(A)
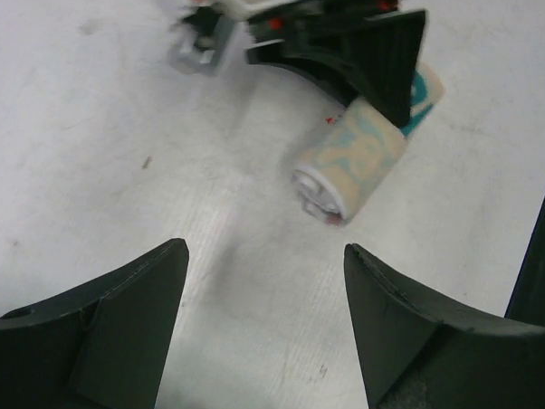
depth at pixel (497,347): 4.6 centimetres.
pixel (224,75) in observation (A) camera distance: 31.8 centimetres.
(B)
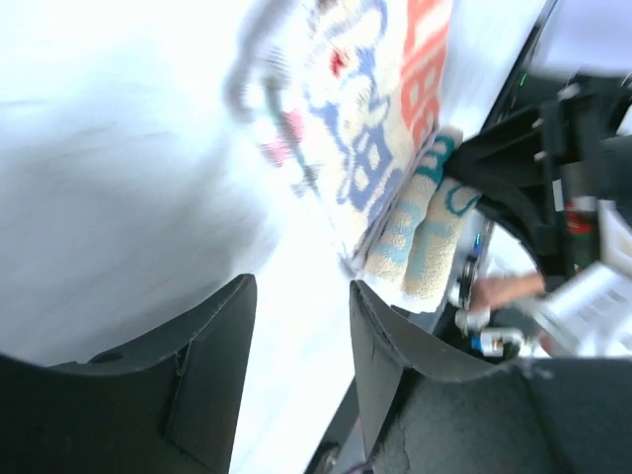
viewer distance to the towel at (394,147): 24.6 centimetres.
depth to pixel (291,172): 16.5 centimetres.
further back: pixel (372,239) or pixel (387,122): Pixel (372,239).
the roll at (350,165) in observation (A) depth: 25.9 centimetres.
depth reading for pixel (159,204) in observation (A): 30.2 centimetres.
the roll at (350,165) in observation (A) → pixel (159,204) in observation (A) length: 16.1 centimetres.
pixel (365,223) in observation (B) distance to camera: 25.0 centimetres.
